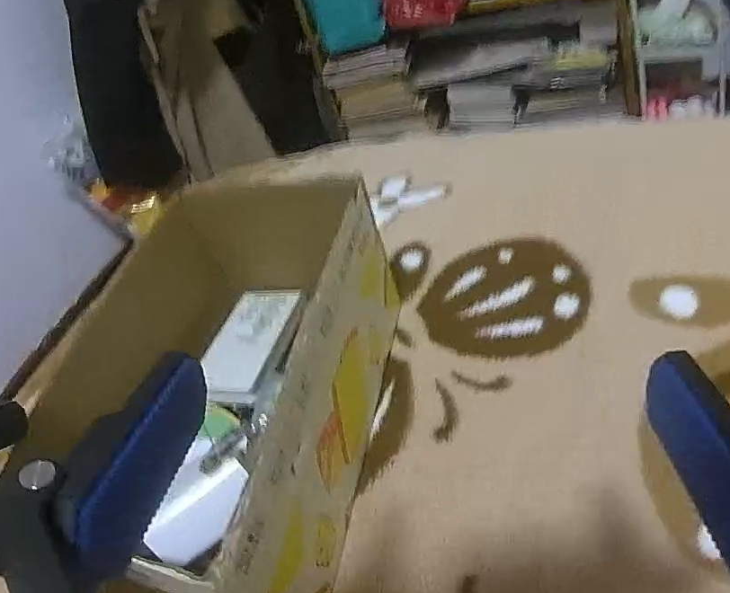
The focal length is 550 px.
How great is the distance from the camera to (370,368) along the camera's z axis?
33.5 centimetres

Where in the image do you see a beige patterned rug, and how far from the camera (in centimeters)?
(665, 509), 23.2 centimeters

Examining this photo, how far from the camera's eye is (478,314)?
369 millimetres

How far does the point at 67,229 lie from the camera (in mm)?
1250

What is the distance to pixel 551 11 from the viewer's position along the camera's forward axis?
1.022m

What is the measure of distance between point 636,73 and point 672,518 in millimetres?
1031

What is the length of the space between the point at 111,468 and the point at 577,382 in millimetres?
278

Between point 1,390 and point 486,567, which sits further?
point 1,390

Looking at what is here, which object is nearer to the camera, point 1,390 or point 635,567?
point 635,567

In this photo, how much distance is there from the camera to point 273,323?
0.386 meters

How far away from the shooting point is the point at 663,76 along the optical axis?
106.6 cm

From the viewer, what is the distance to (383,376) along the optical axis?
0.357 metres

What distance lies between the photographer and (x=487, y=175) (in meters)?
0.495

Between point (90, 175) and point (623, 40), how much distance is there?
1.215 metres

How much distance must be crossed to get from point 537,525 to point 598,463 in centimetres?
4.7

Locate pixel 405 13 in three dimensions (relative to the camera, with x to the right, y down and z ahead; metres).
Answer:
(0.071, -0.559, 0.996)

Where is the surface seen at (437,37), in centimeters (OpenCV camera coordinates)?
(15.4, -57.1, 112.6)

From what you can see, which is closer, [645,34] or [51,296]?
[645,34]
